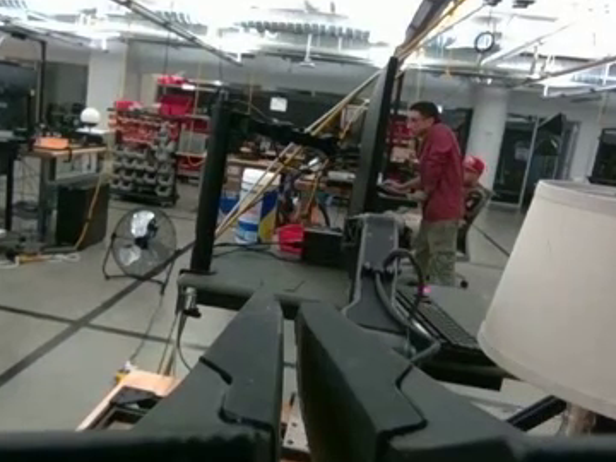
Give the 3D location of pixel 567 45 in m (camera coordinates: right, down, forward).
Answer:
(2.015, -1.463, 4.576)

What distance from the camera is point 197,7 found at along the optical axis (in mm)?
4573

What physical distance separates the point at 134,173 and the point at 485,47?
10.320ft

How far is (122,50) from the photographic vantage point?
15.546ft

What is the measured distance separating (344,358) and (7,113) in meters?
3.884

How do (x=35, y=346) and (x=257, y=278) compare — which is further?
(x=35, y=346)

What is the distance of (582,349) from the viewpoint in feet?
1.856

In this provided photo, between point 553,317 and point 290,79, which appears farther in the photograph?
point 290,79

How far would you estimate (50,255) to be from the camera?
3485 millimetres

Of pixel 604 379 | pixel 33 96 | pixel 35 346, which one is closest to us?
pixel 604 379

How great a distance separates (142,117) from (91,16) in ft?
3.258

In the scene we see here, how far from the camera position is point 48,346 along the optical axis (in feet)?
7.961

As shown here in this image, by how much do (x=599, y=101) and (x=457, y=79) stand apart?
1100mm

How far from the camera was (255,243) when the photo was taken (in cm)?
145.0

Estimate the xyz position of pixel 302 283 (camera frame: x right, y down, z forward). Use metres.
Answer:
(-0.019, 0.115, 1.238)

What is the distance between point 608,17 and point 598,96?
23.26 inches

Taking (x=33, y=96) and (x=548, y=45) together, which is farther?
(x=548, y=45)

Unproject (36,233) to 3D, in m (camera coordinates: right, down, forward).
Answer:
(-1.922, 0.020, 3.717)

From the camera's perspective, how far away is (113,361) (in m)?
2.407

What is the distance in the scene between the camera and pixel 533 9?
452.2cm

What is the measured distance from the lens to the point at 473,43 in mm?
4665

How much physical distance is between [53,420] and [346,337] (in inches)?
86.42

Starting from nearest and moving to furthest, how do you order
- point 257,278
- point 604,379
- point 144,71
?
point 604,379 < point 257,278 < point 144,71
